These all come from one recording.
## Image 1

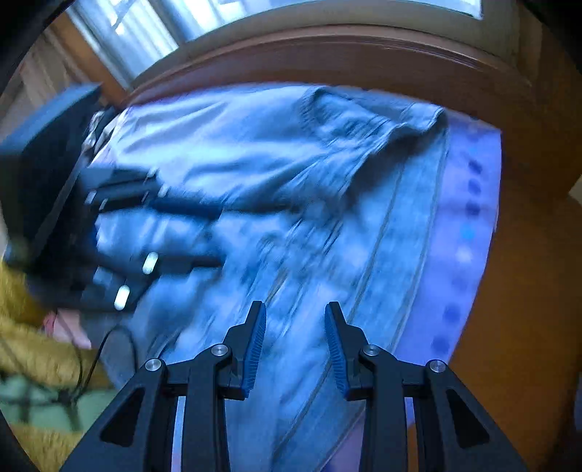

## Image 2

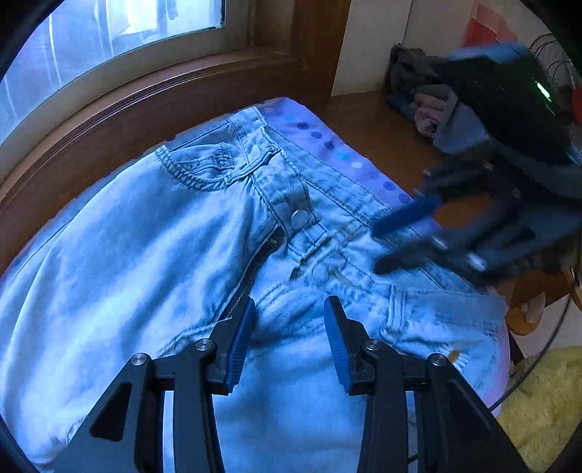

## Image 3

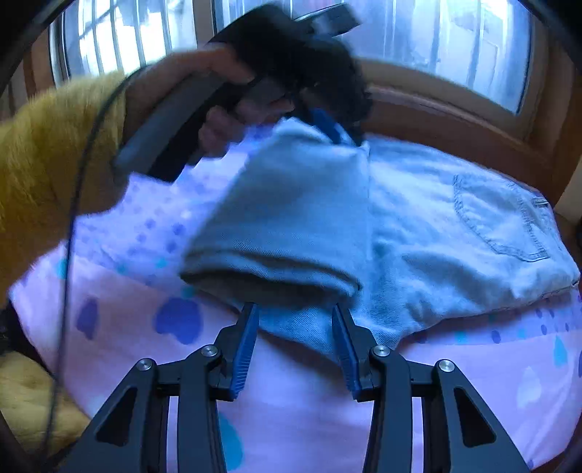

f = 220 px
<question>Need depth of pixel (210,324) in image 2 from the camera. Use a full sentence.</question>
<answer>The estimated depth of pixel (210,324) in image 2 from the camera is 10.9 cm.</answer>
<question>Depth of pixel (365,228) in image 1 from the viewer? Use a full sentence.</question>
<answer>From the look of it, pixel (365,228) in image 1 is 13.2 cm from the camera.</answer>
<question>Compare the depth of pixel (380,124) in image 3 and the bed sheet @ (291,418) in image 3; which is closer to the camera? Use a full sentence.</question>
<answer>In the depth comparison of pixel (380,124) in image 3 and the bed sheet @ (291,418) in image 3, the closer one is the bed sheet @ (291,418) in image 3.</answer>
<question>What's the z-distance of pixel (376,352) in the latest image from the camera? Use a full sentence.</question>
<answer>The z-distance from the camera to pixel (376,352) in the latest image is 7.4 cm.</answer>
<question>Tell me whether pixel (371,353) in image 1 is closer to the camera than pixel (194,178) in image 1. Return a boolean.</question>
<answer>True</answer>
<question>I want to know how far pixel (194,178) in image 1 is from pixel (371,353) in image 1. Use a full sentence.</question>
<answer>The distance separating pixel (194,178) in image 1 and pixel (371,353) in image 1 is roughly 20.9 cm.</answer>
